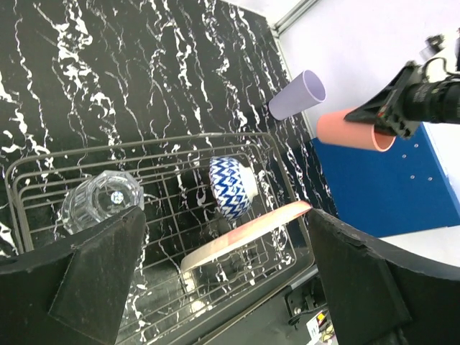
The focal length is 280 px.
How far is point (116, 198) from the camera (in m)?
0.315
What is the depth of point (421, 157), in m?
0.645
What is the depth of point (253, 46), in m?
0.783
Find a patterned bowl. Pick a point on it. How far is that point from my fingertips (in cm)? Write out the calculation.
Where the fingertips would meet: pixel (227, 211), depth ≈ 14.9 cm
Patterned bowl: pixel (233, 185), depth ≈ 42.6 cm
Forward = object depth − fingertip depth = 42.6 − 14.9 = 27.7 cm
Right of the fingertips ≈ 0.6 cm
Down from the fingertips ≈ -0.4 cm
Distance = √(forward² + right² + down²) = √(27.7² + 0.6² + (-0.4)²) = 27.7 cm
